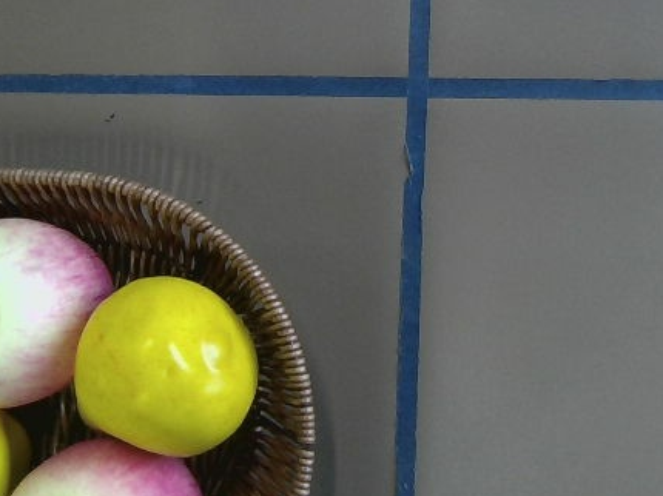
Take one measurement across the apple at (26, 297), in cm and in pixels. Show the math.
Real span ≈ 7.8 cm
Opposite edges: (26, 219), (26, 402)
Span in the image = 402 − 219 = 183 px
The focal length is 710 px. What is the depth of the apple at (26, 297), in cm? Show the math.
Depth = focal length × real span / span in the image = 710 × 7.8 / 183 = 30.3 cm
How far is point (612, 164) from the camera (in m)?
0.34
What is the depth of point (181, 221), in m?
0.31
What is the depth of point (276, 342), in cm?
31.6
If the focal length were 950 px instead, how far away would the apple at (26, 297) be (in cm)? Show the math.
Depth = focal length × real span / span in the image = 950 × 7.8 / 183 = 40.5 cm
